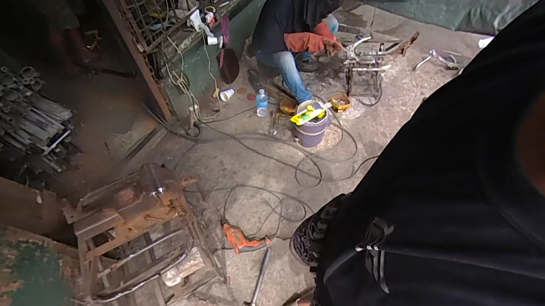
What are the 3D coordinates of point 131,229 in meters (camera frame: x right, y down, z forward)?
(-0.534, 0.292, 1.029)

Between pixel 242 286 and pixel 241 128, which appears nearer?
pixel 242 286

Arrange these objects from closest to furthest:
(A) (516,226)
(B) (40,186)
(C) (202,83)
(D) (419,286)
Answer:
(A) (516,226), (D) (419,286), (B) (40,186), (C) (202,83)

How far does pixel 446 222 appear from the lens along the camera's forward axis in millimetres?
190

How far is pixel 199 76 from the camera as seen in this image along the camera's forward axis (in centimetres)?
203.2

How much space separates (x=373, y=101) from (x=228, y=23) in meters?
1.231

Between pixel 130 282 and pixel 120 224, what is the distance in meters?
0.209

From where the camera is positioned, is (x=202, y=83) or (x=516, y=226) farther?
(x=202, y=83)

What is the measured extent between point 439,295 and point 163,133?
195.4 centimetres

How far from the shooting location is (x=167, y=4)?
1.627 metres

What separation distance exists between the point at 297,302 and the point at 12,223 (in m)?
1.254

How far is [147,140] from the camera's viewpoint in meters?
1.869

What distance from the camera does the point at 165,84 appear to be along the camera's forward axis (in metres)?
1.705

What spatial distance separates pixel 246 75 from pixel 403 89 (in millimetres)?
1272

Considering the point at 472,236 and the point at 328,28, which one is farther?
the point at 328,28

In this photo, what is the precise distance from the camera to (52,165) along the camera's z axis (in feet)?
5.032

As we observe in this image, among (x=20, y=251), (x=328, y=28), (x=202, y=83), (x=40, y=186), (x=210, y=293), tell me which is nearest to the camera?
(x=20, y=251)

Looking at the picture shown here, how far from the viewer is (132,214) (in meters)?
1.008

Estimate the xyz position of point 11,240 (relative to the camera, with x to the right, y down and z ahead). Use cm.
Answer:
(-84.9, 28.5, 88.4)

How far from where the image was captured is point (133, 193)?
0.993m

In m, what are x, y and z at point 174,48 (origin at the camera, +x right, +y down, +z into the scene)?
(-0.597, -0.634, 1.651)

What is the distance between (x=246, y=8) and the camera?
2.046 metres

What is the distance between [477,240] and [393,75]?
7.746 ft
